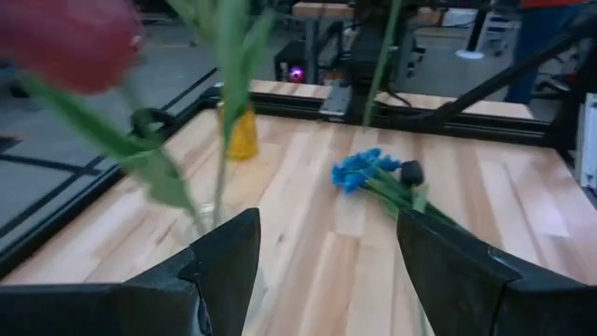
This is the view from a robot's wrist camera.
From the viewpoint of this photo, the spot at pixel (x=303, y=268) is 36.8 centimeters away.
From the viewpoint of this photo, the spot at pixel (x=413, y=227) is 9.2 centimeters away.
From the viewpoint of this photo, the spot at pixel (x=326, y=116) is 64.6 centimeters away.
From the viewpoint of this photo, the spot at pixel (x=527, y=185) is 47.9 centimeters away.
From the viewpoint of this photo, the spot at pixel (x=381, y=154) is 55.7 centimeters away.
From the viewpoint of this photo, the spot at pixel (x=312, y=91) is 77.0 centimeters away.
